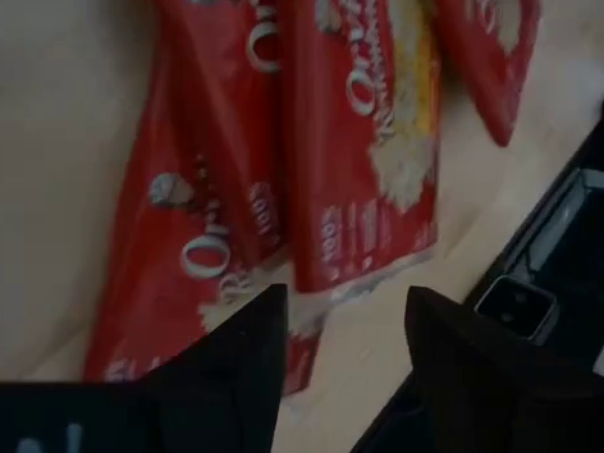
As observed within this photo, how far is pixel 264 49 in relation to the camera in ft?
0.393

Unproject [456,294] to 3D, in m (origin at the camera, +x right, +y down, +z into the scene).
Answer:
(0.114, 0.051, 0.303)

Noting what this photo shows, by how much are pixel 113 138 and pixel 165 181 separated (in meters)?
0.021

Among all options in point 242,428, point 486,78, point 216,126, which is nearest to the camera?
point 242,428

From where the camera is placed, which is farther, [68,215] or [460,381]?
[68,215]

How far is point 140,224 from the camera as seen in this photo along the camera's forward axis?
123 mm

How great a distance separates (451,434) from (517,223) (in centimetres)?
30.1

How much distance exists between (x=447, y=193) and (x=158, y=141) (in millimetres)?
189

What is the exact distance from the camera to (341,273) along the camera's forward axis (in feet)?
0.427

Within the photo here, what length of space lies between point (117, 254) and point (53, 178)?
0.027 meters

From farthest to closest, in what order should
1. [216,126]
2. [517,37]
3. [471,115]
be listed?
[471,115]
[517,37]
[216,126]

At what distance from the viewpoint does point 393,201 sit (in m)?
0.151

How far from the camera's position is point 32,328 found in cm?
12.7

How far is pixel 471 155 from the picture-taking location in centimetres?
26.1

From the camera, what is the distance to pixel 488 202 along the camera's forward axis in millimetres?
294

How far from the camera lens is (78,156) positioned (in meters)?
0.122

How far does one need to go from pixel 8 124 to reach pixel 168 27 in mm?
49

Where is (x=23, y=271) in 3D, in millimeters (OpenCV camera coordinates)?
(-80, 13, 121)

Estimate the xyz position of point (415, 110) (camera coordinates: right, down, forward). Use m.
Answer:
(0.046, -0.047, 0.167)

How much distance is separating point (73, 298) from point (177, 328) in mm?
33

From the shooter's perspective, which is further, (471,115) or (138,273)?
(471,115)

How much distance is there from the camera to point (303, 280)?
124mm

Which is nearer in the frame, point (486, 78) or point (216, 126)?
point (216, 126)
